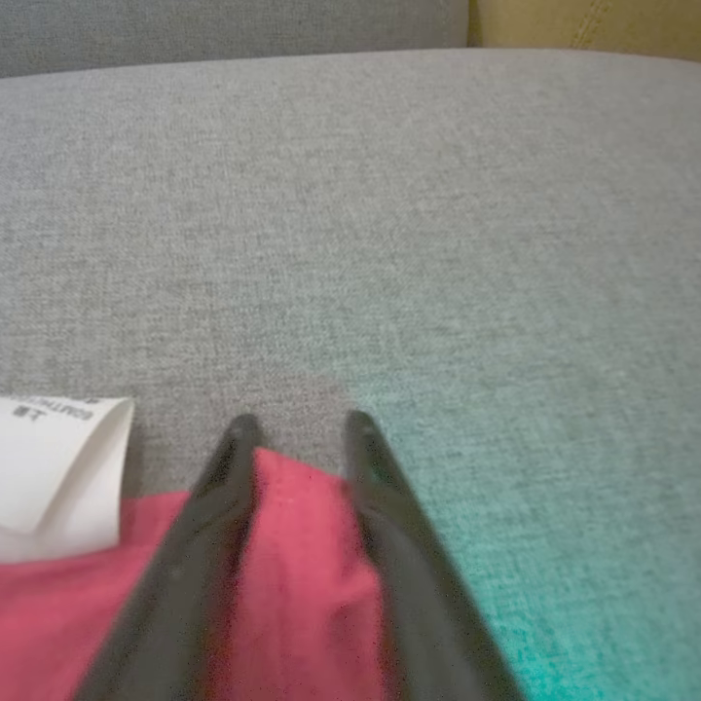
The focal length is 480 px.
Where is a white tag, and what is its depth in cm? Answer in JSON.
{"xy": [11, 458], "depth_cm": 8.1}
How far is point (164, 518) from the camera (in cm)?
8.9
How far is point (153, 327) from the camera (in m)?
0.111
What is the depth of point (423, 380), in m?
0.108
